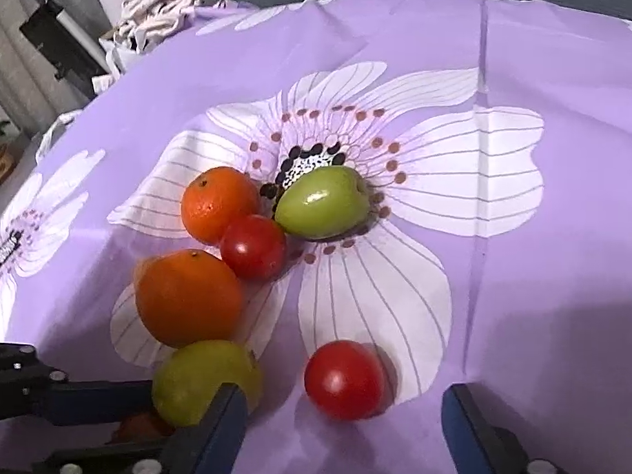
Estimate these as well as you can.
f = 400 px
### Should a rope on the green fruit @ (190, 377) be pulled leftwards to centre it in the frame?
no

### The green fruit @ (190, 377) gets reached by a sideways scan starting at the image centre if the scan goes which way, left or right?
left

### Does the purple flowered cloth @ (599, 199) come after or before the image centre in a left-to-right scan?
after

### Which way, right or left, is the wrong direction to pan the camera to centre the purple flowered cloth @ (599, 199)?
left

